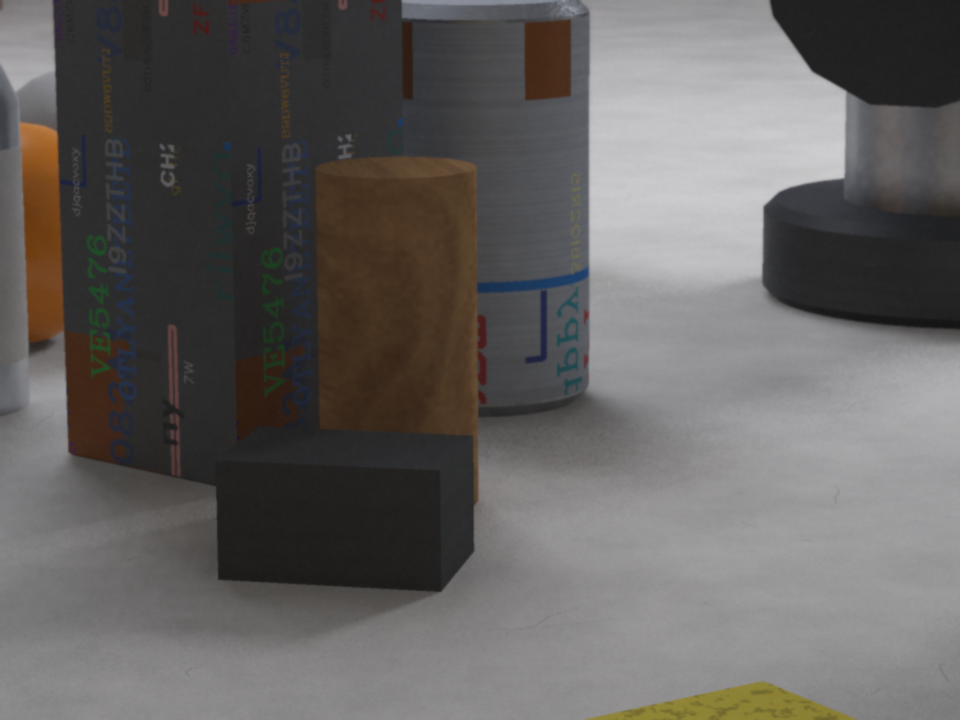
true distance the surface at [672, 25] to the cylinder near [398, 296]: 143.7 centimeters.
true distance the surface at [235, 38] to the block near [345, 508]: 14.2 centimeters.
true distance the surface at [300, 99] to the surface at [800, 175]: 62.4 centimeters.
true distance the surface at [805, 204] to the surface at [601, 15]: 120.9 centimeters.
the surface at [235, 38] z-depth: 76.3 centimeters.
measured depth of the cylinder near [398, 296]: 74.4 centimeters.
